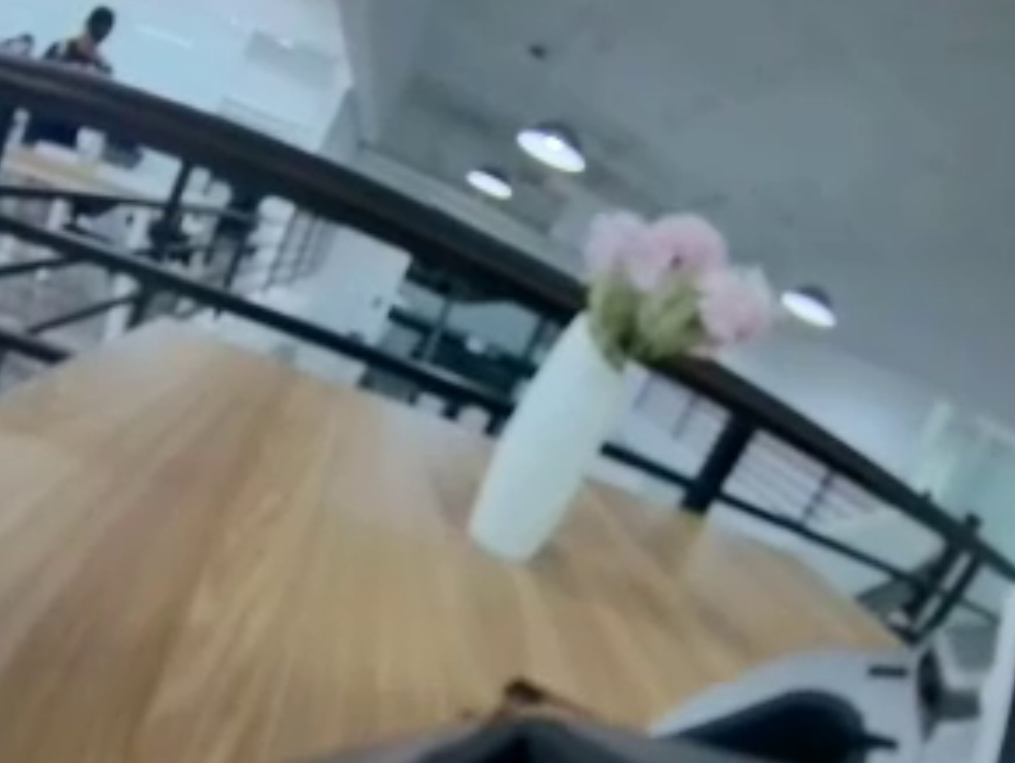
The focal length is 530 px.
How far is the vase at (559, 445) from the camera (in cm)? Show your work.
Physical span ≈ 6.8 cm
Opposite edges: (512, 419), (588, 462)
Apparent span = √((588 - 512)² + (462 - 419)²) = 87 px
Depth = focal length · physical span / apparent span = 530 · 6.8 / 87 = 41.4 cm
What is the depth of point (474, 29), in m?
3.693
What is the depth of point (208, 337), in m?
0.576
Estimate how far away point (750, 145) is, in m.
3.988
